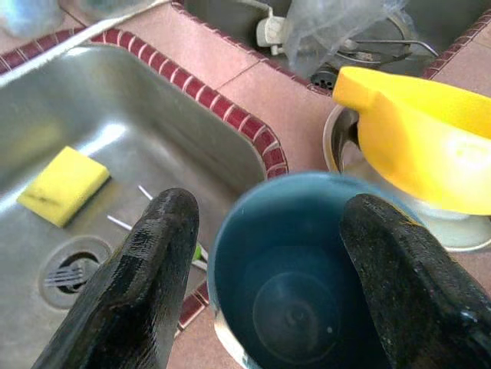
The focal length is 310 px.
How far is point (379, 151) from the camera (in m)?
0.172
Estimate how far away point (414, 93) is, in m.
0.210
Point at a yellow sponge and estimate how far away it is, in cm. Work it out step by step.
Position in the image: (72, 177)
Edges: (38, 214), (89, 158)
Apparent span = √((89 − 38)² + (214 − 158)²) = 76 px
Real span ≈ 9.3 cm
Distance from the camera = focal length × real span / apparent span = 310 × 9.3 / 76 = 37.9 cm
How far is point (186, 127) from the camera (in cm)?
35.3
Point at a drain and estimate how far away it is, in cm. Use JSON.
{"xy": [80, 249], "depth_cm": 38.3}
